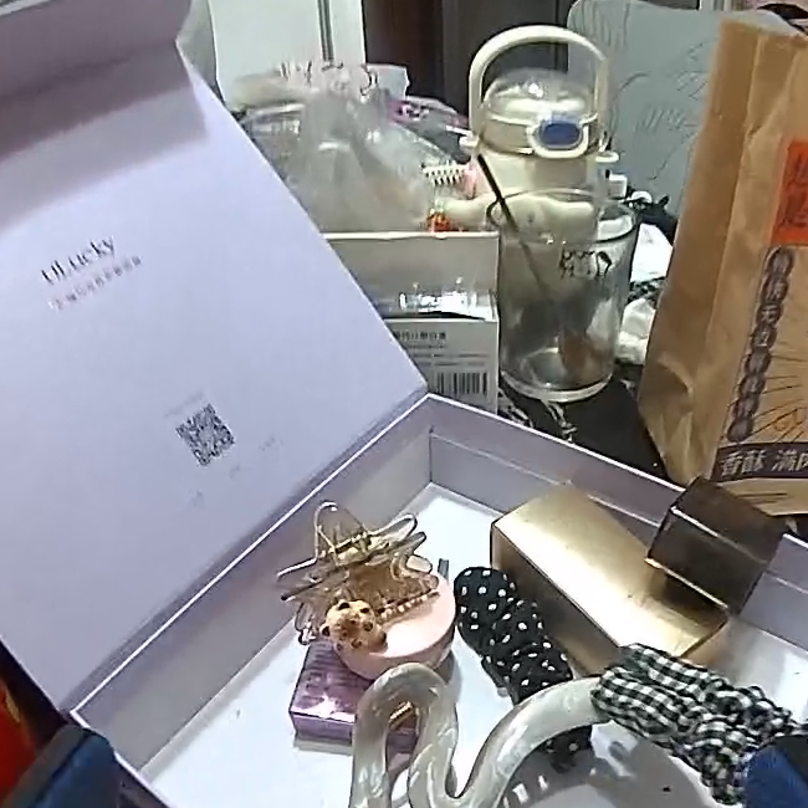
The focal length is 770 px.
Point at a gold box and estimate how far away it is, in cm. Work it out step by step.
Pixel: (569, 556)
Edges: (553, 637), (638, 540)
Apparent span = √((638 - 553)² + (637 - 540)²) = 129 px
True span ≈ 5.4 cm
Distance from the camera = focal length × true span / apparent span = 770 × 5.4 / 129 = 32.2 cm
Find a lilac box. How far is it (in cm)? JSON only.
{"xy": [101, 354], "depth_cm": 27.0}
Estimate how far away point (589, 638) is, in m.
0.294
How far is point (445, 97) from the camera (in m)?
3.484
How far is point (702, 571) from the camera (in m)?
0.273
